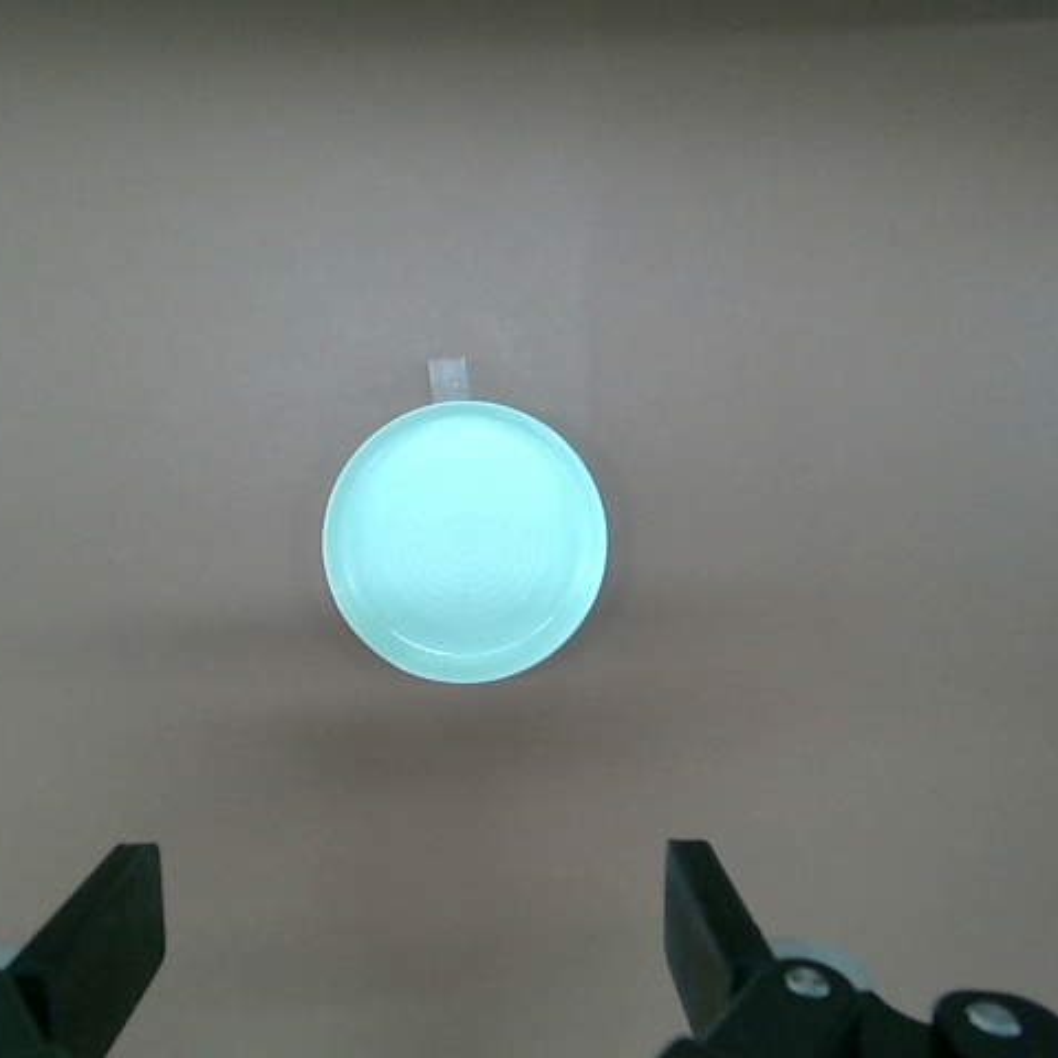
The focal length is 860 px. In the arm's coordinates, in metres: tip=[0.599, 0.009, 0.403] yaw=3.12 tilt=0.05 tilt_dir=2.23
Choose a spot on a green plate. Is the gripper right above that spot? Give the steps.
Green plate: pixel (463, 523)
Going straight down, the gripper lands at: (432, 553)
Gap right in the image ~ 0.021 m
Gap up in the image ~ 0.019 m
Image right, in the arm's axes = (cos(yaw), sin(yaw)) = (cos(3.12), sin(3.12)) = (-1.000, 0.022)
Image up, in the arm's axes = (-sin(yaw), cos(yaw)) = (-0.022, -1.000)
Move = gap right * image right + gap up * image up = 0.021 * (-1.000, 0.022) + 0.019 * (-0.022, -1.000) = (-0.021, -0.019) m
Target = tip + move = (0.599, 0.009) + (-0.021, -0.019) = (0.578, -0.010) m
Length of the move = sqrt((-0.021)**2 + (-0.019)**2) = 0.028 m
Lined up (within 0.02 m)? 0.028 >= 0.02, so no
